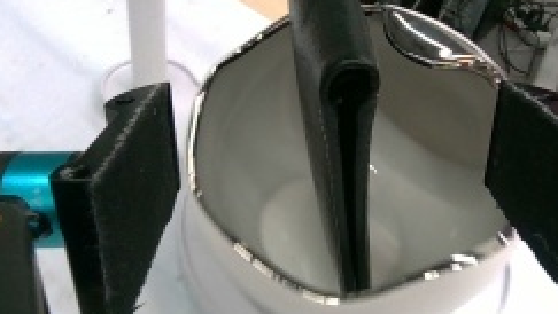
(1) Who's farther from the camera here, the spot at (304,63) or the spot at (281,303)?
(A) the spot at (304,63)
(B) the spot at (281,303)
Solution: (B)
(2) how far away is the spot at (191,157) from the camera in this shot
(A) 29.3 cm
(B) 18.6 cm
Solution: (B)
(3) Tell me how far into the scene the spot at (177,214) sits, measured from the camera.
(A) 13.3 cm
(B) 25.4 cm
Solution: (B)
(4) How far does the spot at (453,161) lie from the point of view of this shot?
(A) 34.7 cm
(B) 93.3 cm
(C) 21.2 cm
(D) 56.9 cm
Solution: (C)
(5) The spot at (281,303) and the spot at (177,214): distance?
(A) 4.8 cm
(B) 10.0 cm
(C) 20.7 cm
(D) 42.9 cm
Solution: (B)
